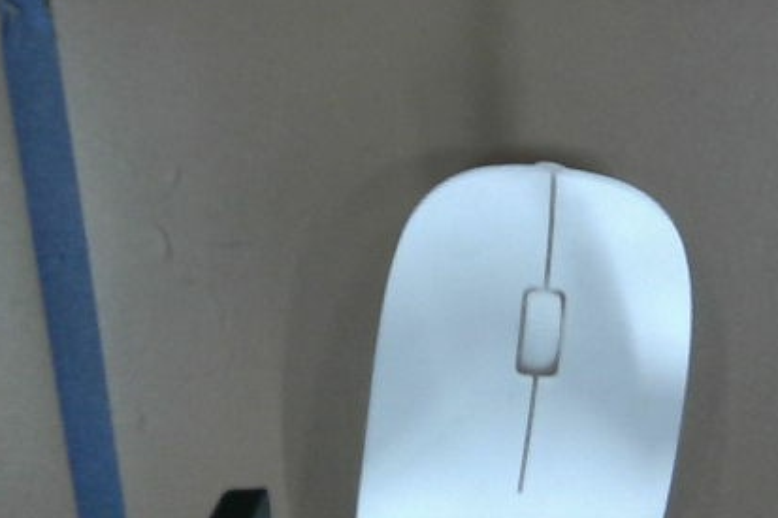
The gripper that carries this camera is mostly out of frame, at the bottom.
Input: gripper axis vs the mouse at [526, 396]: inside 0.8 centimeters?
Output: No
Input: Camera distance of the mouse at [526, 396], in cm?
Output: 16.1 centimeters
